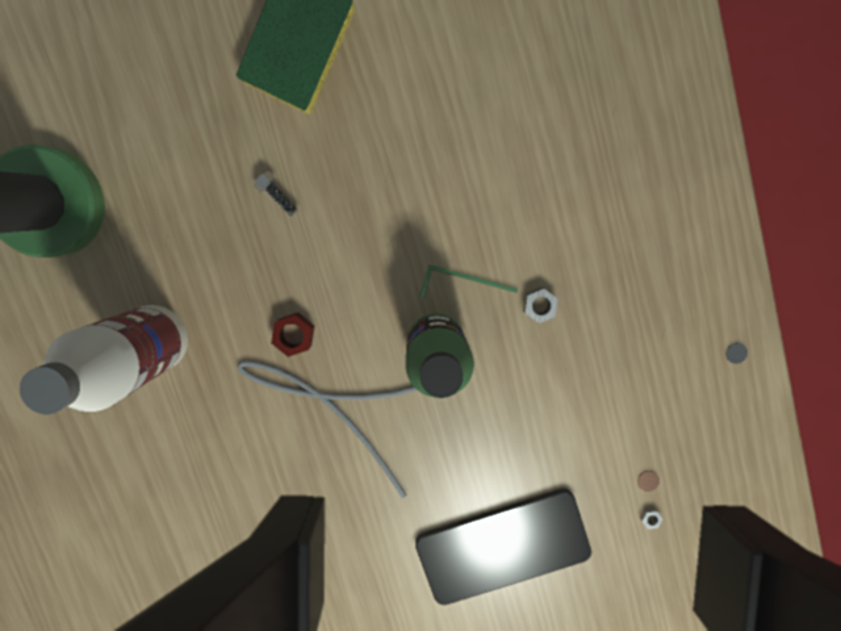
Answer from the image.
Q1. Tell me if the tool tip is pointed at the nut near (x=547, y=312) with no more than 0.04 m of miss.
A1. nope

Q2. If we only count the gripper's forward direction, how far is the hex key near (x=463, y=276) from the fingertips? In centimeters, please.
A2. roughly 39.9 cm

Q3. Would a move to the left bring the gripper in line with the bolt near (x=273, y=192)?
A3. yep

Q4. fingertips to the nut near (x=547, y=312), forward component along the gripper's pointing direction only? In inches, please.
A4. roughly 15.5 in

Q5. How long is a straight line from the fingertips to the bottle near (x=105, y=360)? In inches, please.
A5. roughly 14.2 in

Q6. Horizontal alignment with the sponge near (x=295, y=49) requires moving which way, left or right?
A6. left

